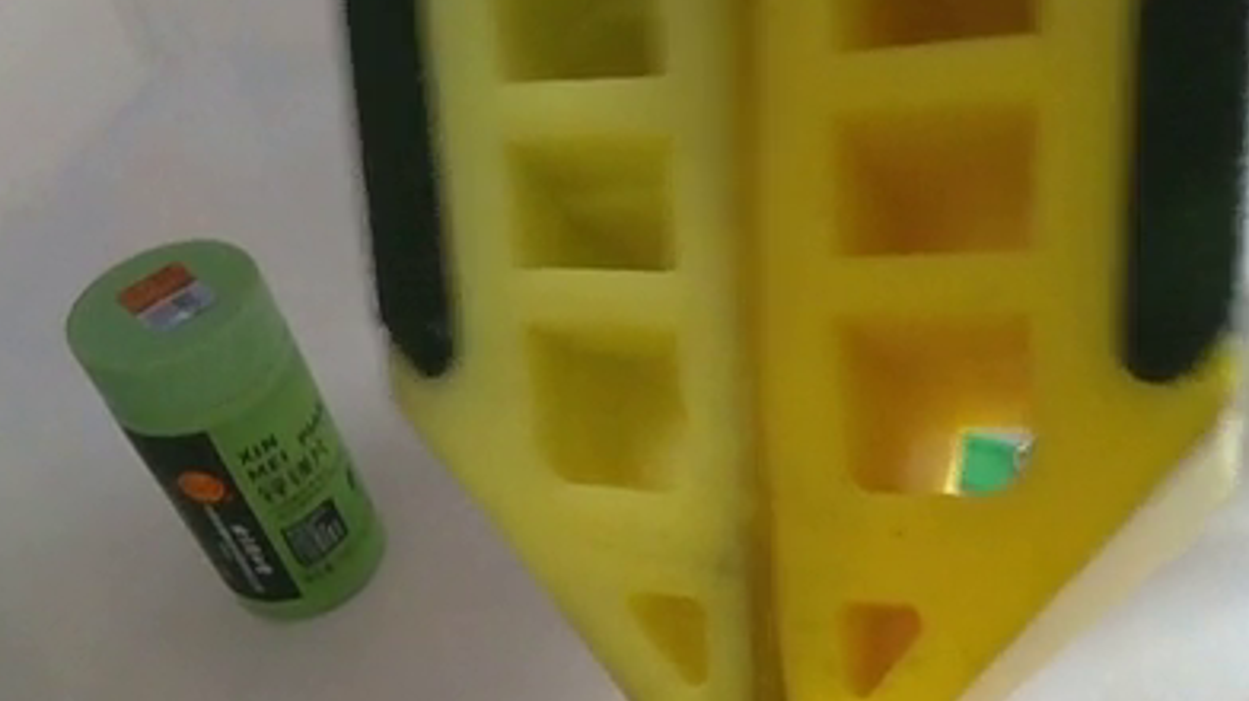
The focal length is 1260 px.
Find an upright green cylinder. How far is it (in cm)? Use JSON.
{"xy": [224, 428], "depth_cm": 31.9}
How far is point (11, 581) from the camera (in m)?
0.40
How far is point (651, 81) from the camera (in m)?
0.07
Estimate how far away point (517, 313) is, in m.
0.08
